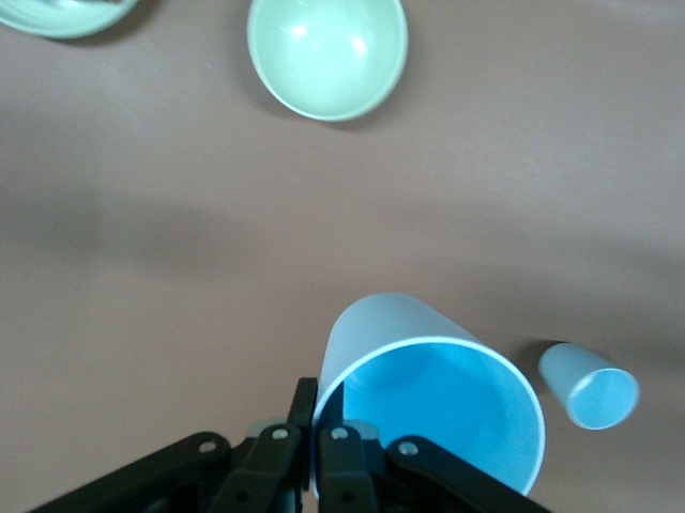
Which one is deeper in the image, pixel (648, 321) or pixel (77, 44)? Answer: Pixel (648, 321)
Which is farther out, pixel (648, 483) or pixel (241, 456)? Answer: Pixel (648, 483)
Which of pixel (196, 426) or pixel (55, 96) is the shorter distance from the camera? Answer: Pixel (55, 96)
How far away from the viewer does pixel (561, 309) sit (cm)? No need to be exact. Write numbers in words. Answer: Fifty-one centimetres
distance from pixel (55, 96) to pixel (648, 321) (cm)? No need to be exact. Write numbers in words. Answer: Seventy-two centimetres
